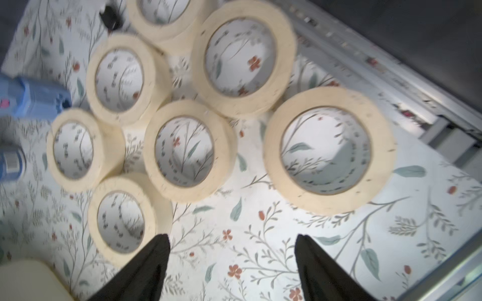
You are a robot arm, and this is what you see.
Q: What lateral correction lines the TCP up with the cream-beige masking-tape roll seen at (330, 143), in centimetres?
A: Around 11.1 cm right.
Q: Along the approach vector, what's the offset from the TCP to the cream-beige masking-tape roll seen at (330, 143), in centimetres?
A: About 11.6 cm.
